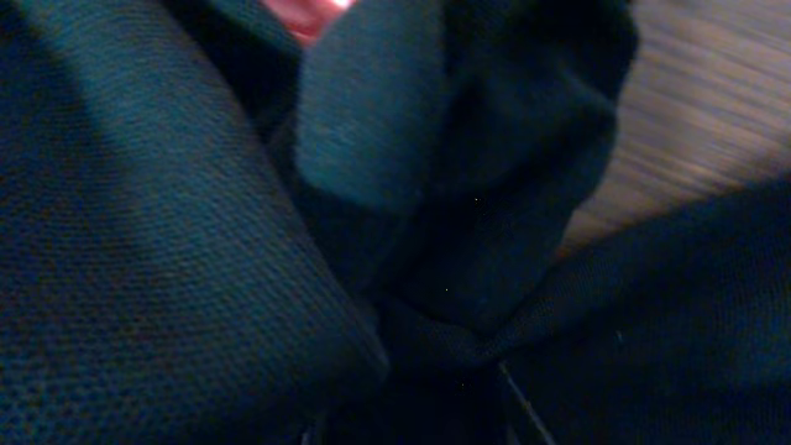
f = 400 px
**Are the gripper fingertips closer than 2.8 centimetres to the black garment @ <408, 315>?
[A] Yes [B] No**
A

